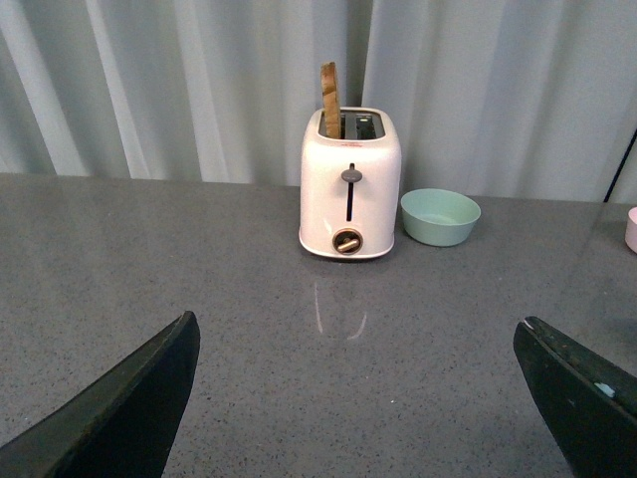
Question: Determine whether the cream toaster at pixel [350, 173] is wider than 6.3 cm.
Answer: yes

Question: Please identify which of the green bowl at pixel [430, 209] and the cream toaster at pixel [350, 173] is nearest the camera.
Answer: the cream toaster

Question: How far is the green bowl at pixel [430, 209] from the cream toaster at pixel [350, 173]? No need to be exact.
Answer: roughly 10 in

